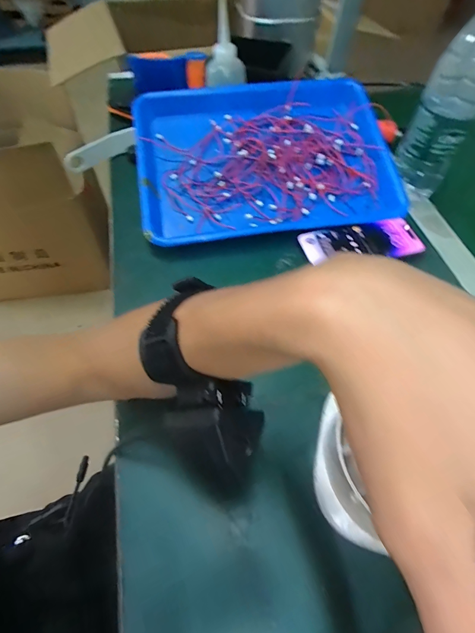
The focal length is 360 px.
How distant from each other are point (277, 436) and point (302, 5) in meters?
0.717

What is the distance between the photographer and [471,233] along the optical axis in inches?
42.01

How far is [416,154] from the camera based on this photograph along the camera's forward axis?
452mm

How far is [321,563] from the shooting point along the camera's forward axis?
29.4cm

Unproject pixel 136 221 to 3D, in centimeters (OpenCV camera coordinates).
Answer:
(-13.1, -12.3, 46.5)

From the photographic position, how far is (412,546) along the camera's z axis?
9.8 cm

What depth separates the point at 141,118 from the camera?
0.513 m

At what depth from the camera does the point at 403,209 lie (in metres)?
0.451

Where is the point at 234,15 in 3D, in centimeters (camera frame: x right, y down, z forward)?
(-0.7, -67.2, 80.0)

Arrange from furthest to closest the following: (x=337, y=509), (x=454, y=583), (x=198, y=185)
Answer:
(x=198, y=185)
(x=337, y=509)
(x=454, y=583)

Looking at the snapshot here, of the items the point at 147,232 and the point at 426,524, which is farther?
the point at 147,232

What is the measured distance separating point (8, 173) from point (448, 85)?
0.980m

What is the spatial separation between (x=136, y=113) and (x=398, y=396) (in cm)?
54.2

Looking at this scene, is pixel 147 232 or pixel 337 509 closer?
pixel 337 509

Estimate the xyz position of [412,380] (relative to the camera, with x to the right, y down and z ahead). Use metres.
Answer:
(0.049, 0.018, 0.099)

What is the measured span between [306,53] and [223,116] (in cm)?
29.6

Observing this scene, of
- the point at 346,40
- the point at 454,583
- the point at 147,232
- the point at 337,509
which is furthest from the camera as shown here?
the point at 346,40

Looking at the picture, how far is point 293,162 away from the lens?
491 mm

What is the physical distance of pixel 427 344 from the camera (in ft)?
0.327

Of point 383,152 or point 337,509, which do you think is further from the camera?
point 383,152

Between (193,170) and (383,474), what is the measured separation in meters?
0.464

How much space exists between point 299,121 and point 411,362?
20.59 inches

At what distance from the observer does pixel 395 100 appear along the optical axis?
802 millimetres
